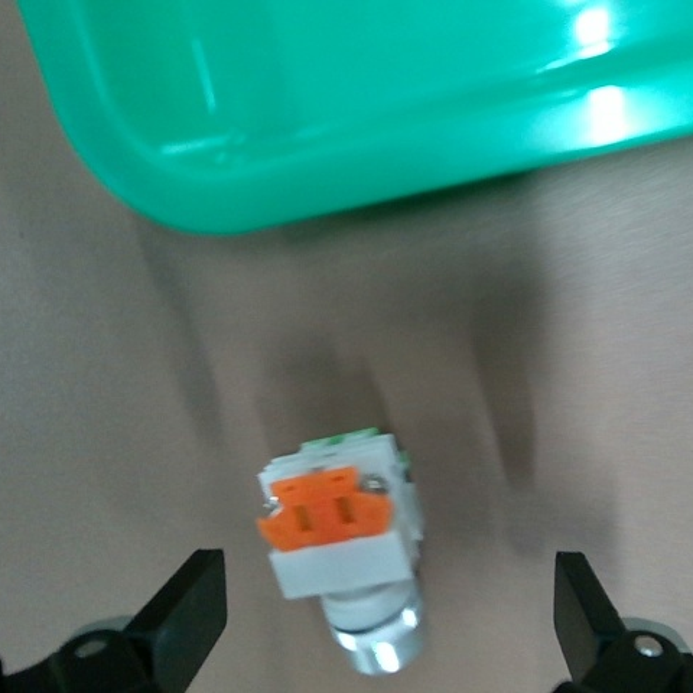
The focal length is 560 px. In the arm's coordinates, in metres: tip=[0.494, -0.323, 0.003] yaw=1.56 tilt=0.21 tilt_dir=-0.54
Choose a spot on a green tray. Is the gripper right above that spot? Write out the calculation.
Green tray: pixel (231, 116)
Where the gripper would land: (392, 564)
Gap right in the picture ~ -0.039 m
Gap up in the picture ~ 0.125 m
Picture right, in the arm's axes = (cos(yaw), sin(yaw)) = (cos(1.56), sin(1.56)) = (0.011, 1.000)
Picture up, in the arm's axes = (-sin(yaw), cos(yaw)) = (-1.000, 0.011)
Move = gap right * picture right + gap up * picture up = -0.039 * (0.011, 1.000) + 0.125 * (-1.000, 0.011) = (-0.125, -0.038) m
New position = tip + move = (0.494, -0.323) + (-0.125, -0.038) = (0.369, -0.361) m
Length of the move = sqrt((-0.125)**2 + (-0.038)**2) = 0.131 m
Lined up (within 0.02 m)? 0.131 >= 0.02, so no
